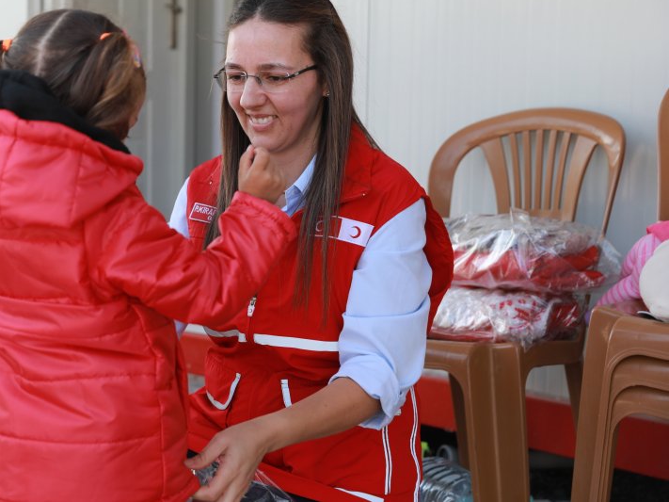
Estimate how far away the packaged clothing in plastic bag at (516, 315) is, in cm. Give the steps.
Opposite edges: (436, 312), (584, 324)
Real size: about 35.8 cm
Apparent size = sqrt((584 - 436)^2 + (324 - 312)^2) = 148 px
Focal length: about 960 px
Distance from the camera = focal length * real size / apparent size = 960 * 35.8 / 148 = 232.2 cm
